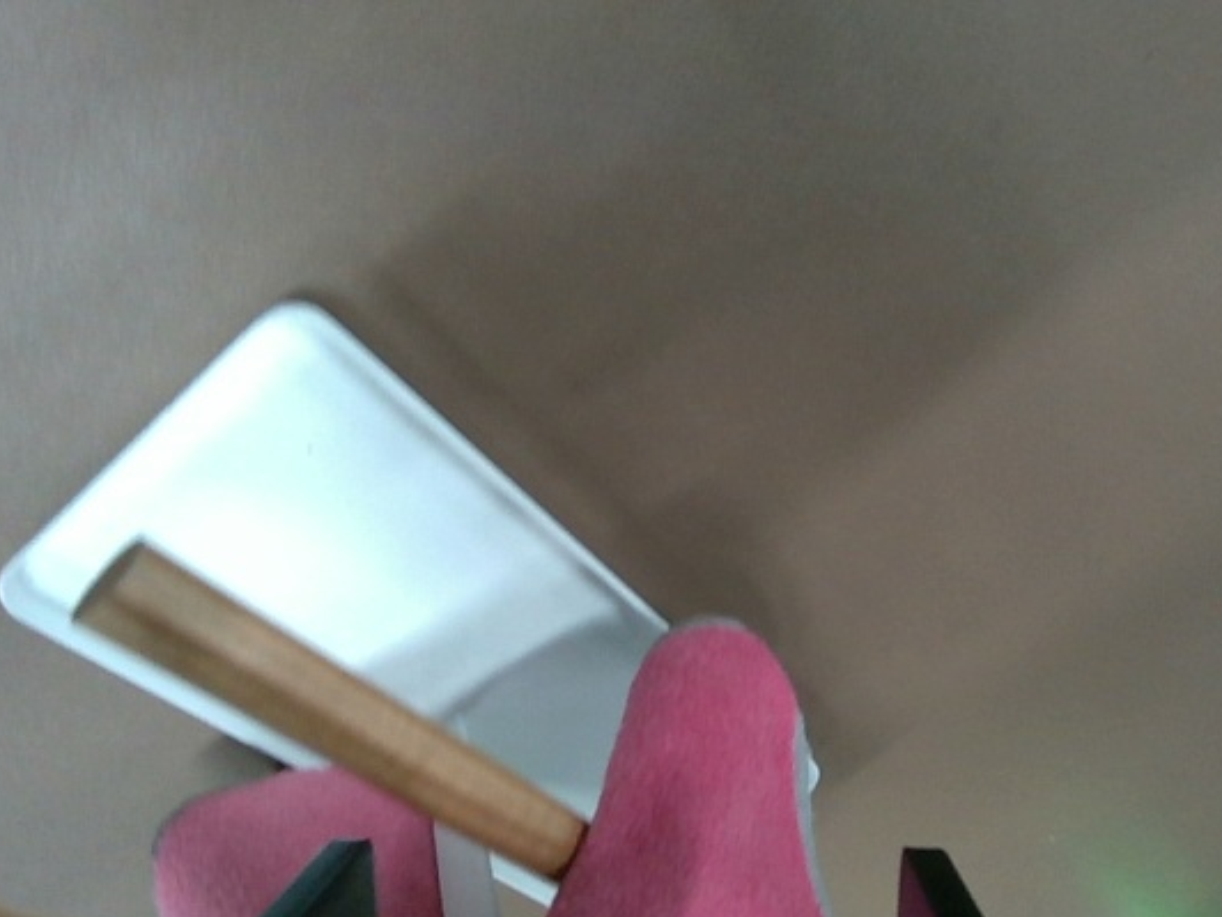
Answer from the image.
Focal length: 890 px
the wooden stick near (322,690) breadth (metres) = 0.014
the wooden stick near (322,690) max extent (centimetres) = 10.2
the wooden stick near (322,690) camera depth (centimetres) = 14.4
